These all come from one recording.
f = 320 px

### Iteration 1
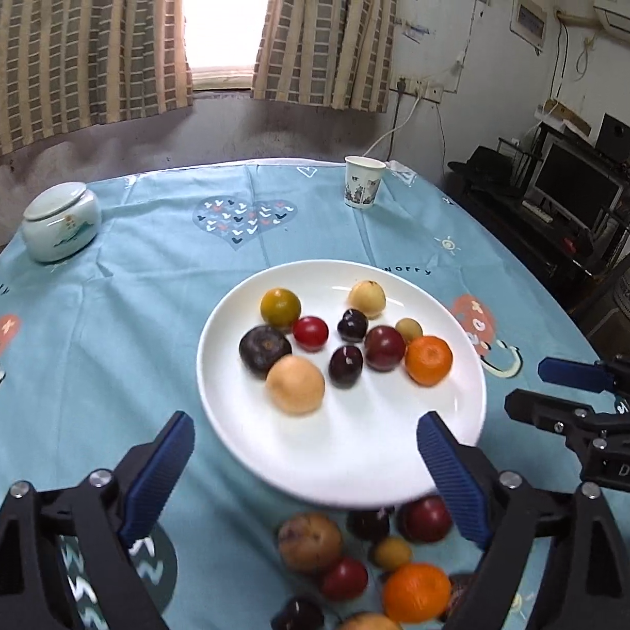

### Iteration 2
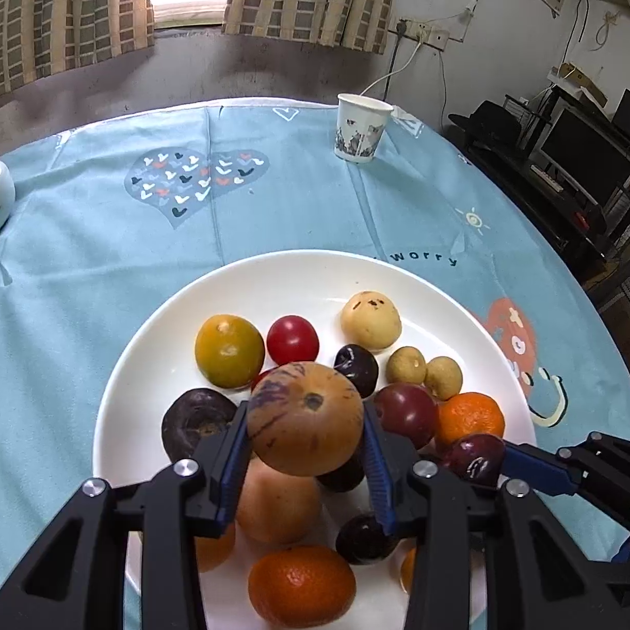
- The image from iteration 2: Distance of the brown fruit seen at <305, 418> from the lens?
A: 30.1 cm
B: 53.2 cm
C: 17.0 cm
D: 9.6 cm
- D: 9.6 cm
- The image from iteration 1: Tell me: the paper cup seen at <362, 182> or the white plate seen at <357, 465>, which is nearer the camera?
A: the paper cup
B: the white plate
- B: the white plate
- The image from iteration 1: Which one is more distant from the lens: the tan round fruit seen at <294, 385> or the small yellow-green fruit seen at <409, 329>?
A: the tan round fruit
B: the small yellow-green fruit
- B: the small yellow-green fruit
